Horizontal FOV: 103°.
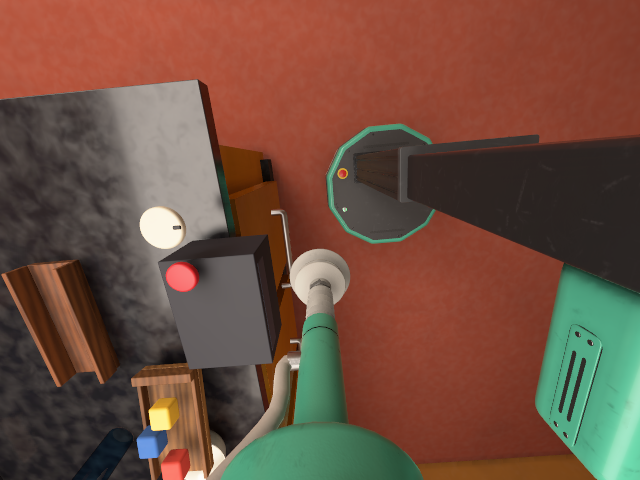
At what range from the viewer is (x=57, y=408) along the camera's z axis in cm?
66.4

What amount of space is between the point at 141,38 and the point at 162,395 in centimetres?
154.5

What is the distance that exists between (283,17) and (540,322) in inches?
91.97

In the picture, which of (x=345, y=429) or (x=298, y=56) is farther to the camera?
(x=298, y=56)

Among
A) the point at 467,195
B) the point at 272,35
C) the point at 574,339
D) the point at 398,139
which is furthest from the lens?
the point at 272,35

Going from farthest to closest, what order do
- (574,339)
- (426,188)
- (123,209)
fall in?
(123,209) > (426,188) > (574,339)

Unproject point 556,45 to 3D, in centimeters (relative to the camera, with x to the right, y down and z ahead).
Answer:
(114.4, -94.1, 122.9)

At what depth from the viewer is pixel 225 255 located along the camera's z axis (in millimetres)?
417

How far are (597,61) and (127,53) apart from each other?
90.53 inches

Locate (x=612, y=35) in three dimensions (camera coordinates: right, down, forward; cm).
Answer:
(140.2, -98.0, 121.8)

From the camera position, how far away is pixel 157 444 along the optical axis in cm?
52.2

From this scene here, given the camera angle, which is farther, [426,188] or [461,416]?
[461,416]

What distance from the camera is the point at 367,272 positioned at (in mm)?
1577

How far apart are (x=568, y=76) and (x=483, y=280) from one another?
44.86 inches

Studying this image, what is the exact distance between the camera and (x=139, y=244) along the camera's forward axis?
1.748 feet

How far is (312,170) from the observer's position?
4.583 feet

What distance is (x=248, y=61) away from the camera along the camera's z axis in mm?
1245

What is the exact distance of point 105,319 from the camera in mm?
586

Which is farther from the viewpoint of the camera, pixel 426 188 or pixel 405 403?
pixel 405 403

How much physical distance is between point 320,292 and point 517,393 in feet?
8.190

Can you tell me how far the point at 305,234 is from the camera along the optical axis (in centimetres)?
150.4

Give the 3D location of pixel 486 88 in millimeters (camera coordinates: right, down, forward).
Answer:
(840, -765, 1282)

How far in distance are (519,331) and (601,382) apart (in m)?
1.958
